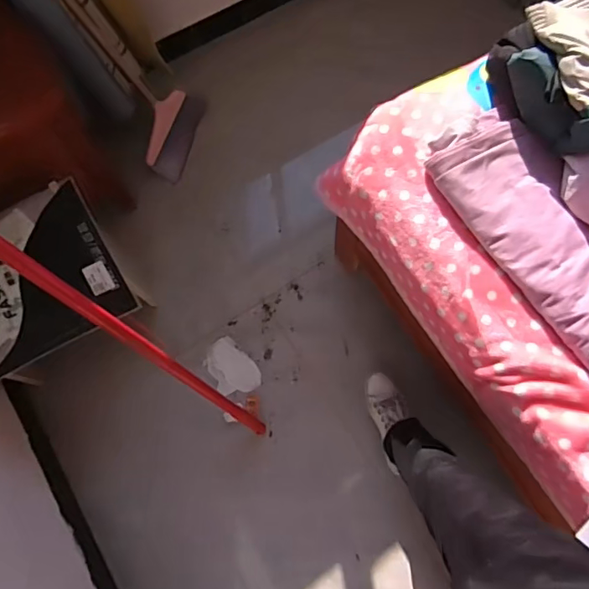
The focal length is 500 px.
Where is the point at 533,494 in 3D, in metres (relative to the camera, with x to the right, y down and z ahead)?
(0.438, 0.360, 0.921)

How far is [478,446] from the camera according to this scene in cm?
118.5

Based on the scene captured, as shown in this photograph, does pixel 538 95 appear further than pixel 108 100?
No

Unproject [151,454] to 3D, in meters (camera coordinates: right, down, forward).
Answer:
(-0.329, 0.367, 1.246)

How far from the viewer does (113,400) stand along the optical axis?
4.237 ft

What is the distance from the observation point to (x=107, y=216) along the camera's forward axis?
4.291 feet

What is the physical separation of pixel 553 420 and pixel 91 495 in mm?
1014

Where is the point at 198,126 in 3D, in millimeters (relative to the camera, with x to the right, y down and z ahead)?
(-273, -488, 1431)

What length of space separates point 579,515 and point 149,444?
912mm

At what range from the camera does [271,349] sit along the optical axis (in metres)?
1.280

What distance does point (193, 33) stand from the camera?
4.556ft

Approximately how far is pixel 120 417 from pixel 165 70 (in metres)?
0.918

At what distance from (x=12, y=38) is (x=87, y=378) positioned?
0.785 m

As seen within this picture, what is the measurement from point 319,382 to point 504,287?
573 mm

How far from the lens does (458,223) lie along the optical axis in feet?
2.703

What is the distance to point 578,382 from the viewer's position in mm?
756

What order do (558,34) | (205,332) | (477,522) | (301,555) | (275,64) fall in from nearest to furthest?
(477,522)
(558,34)
(301,555)
(205,332)
(275,64)

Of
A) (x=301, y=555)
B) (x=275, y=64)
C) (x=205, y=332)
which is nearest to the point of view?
(x=301, y=555)

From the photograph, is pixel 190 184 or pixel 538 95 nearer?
pixel 538 95

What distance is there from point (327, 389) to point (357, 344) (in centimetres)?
13.6

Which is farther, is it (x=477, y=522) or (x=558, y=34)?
(x=558, y=34)

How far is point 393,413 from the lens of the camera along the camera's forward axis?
1.123 meters

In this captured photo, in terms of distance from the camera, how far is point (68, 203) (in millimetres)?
992
